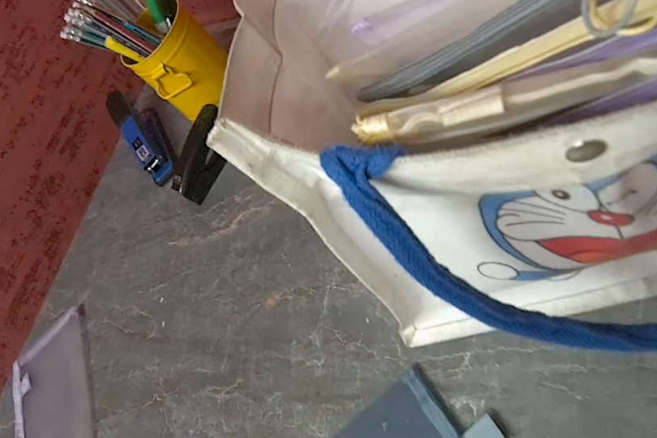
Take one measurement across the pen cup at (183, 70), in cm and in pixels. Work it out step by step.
Actual size ~ 8.7 cm
Opposite edges: (160, 96), (214, 38)
Size in the image = sqrt((214 - 160)**2 + (96 - 38)**2) = 79 px
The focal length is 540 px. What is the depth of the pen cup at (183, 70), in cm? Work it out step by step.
Depth = focal length * actual size / size in the image = 540 * 8.7 / 79 = 59.5 cm
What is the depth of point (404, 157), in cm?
18.7
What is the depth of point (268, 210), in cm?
55.6
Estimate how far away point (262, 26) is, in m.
0.294
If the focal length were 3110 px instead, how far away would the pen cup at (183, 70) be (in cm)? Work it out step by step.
Depth = focal length * actual size / size in the image = 3110 * 8.7 / 79 = 342.5 cm
